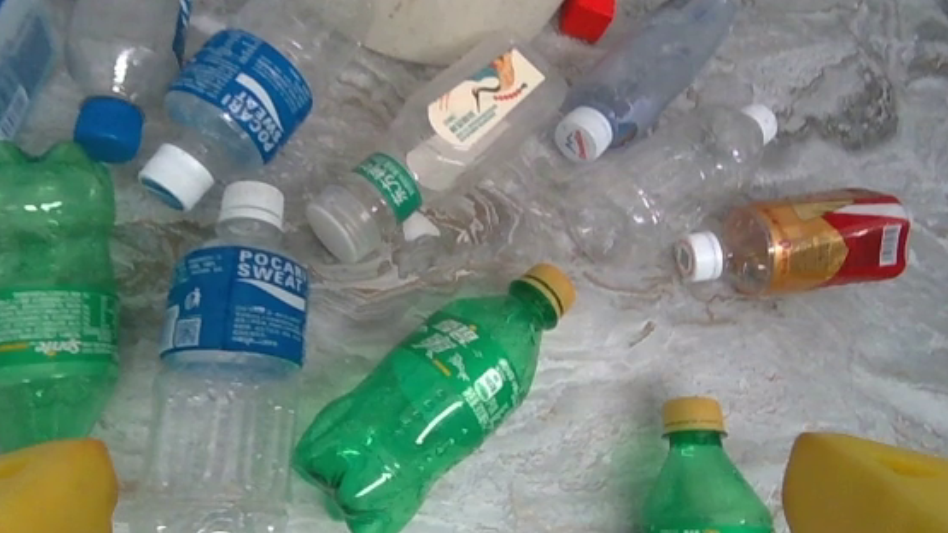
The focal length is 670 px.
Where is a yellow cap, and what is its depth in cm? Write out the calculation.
Pixel: (685, 414)
Edge pixels: (663, 416), (721, 414)
Size in the image = sqrt((721 - 663)^2 + (416 - 414)^2) = 58 px
Real size ≈ 2.9 cm
Distance = focal length * real size / size in the image = 670 * 2.9 / 58 = 33.5 cm
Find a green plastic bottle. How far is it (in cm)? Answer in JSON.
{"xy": [36, 380], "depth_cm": 26.1}
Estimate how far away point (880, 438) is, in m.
0.412
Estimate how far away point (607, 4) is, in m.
0.473
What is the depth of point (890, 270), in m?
0.403
